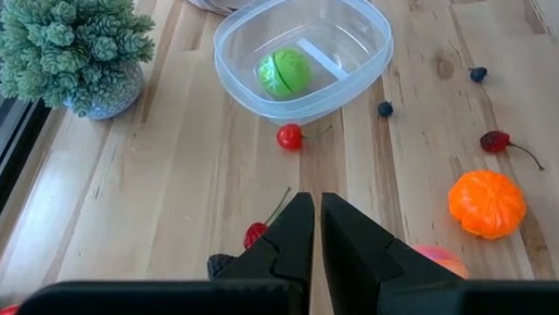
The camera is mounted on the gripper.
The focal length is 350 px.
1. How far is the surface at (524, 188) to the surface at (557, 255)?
Just about 5.6 cm.
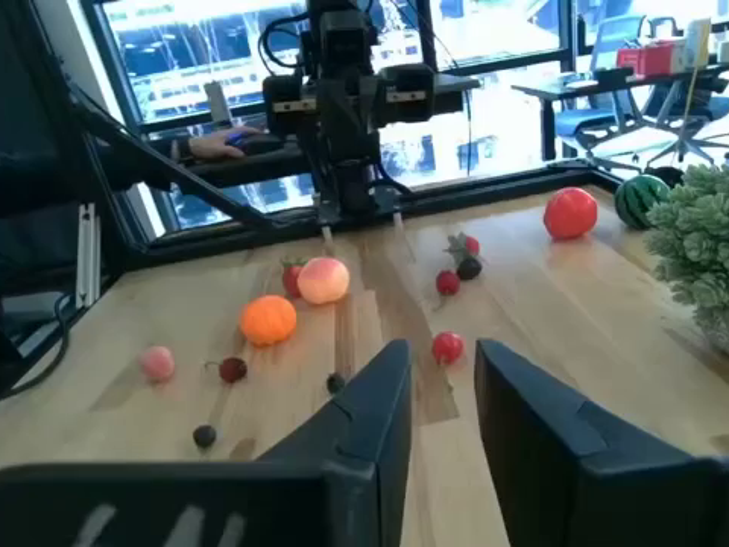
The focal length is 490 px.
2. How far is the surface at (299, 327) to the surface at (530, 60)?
Just about 291.2 cm.
